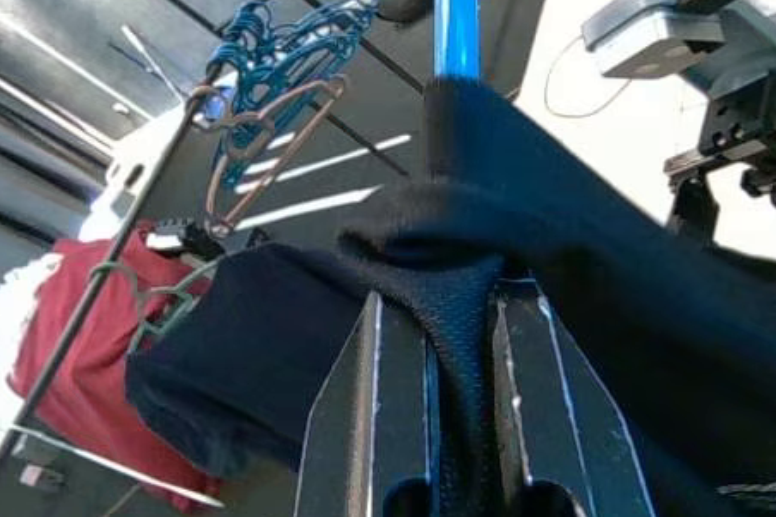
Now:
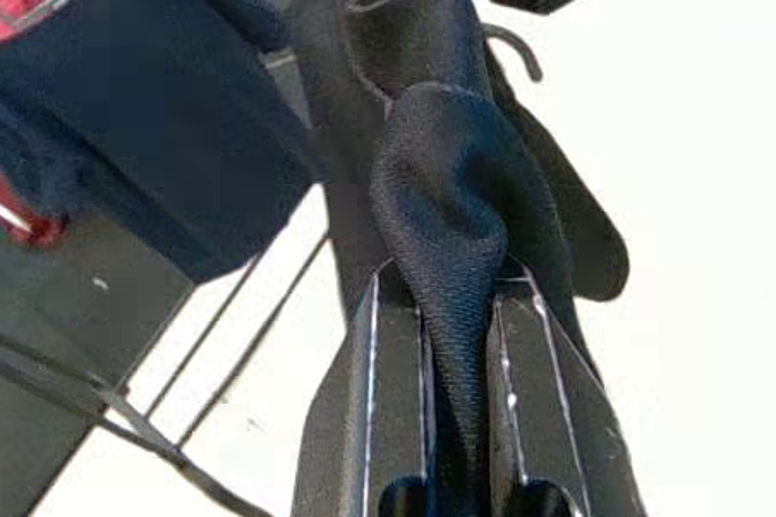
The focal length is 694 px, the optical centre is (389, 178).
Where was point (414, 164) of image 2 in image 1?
moved
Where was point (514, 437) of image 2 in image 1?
on the gripper
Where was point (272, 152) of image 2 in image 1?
hidden
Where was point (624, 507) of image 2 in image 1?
on the gripper
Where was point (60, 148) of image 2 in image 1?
[216, 419]
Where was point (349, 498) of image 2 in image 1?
on the gripper
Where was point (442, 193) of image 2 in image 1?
moved
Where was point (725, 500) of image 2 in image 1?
out of view
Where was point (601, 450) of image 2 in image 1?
on the gripper
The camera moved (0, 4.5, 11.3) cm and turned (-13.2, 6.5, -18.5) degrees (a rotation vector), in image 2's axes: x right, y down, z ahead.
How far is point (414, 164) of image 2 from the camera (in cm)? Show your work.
In image 1: it moved, so can't triangulate
Estimated depth: about 9.2 cm
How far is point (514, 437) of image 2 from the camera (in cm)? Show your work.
In image 1: it moves with the camera, so can't triangulate
Estimated depth: about 6.6 cm
